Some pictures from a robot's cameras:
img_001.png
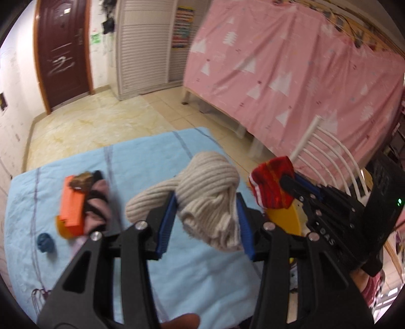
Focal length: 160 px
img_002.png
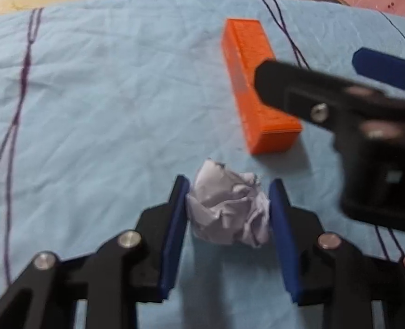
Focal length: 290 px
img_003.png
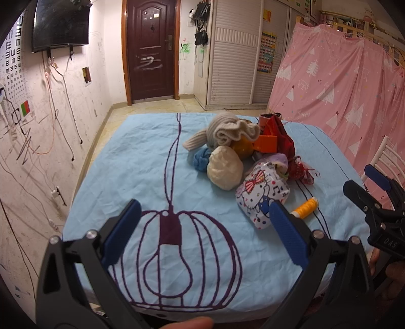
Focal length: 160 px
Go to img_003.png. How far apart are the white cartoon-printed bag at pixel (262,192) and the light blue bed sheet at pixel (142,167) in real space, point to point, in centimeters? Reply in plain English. Straight line: 17.5 centimetres.
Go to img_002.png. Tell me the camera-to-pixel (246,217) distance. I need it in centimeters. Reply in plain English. Somewhere near 11.5 centimetres.
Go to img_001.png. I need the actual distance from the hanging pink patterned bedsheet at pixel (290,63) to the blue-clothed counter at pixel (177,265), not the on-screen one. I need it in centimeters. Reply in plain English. Roughly 139.3 centimetres in a straight line.
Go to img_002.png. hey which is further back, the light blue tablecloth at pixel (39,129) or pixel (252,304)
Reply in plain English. the light blue tablecloth at pixel (39,129)
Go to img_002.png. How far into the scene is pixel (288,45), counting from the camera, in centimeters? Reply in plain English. Around 20.1 centimetres.
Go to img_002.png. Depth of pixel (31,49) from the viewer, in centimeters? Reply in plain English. Depth: 16.8 centimetres.
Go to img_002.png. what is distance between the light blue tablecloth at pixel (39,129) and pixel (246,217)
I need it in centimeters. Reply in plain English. They're about 12.3 centimetres apart.
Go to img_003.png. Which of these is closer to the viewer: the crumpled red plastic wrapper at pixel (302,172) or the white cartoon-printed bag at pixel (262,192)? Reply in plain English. The white cartoon-printed bag is nearer.
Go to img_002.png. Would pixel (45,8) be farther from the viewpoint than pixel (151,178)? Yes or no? Yes.
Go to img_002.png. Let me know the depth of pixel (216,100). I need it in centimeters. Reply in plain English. Pixel (216,100) sits about 16.9 centimetres away.
